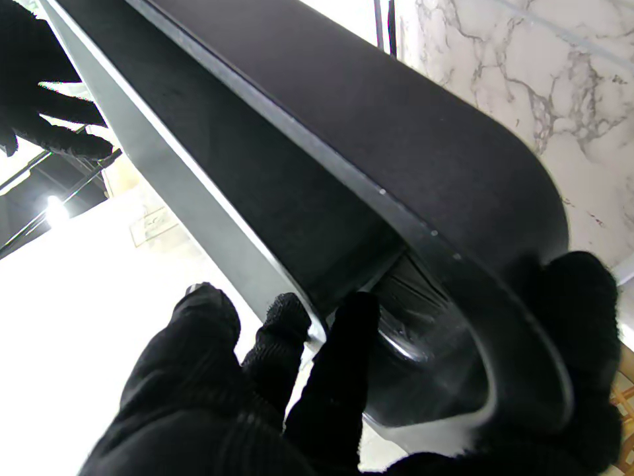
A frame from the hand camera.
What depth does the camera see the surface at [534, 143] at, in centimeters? 37
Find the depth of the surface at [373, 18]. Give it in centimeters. 47
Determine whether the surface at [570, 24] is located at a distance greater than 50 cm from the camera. No
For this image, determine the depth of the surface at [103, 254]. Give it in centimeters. 89
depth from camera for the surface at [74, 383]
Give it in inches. 28
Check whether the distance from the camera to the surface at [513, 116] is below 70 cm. Yes
